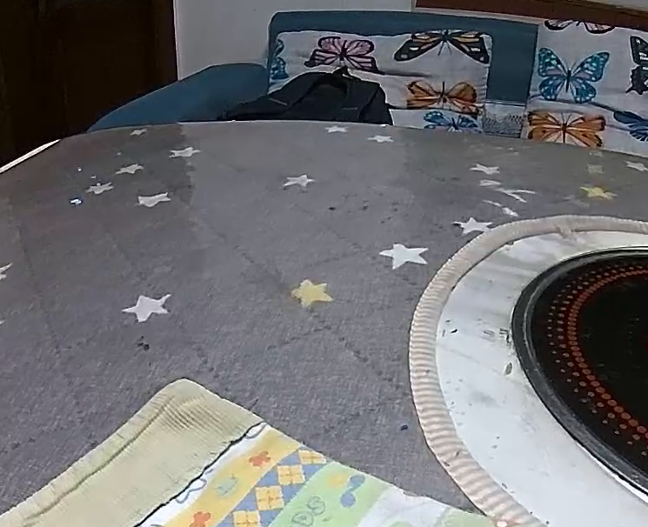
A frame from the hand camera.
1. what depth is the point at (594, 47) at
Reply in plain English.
About 1.652 m from the camera.
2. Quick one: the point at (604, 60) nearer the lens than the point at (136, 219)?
No.
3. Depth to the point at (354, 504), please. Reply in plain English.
Approximately 0.172 m.
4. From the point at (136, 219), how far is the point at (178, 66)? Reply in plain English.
Around 1.933 m, point to point.
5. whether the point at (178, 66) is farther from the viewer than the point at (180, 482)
Yes.
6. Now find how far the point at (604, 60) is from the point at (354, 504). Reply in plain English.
Just about 1.785 m.
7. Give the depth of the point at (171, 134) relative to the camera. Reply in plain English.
0.623 m, roughly.
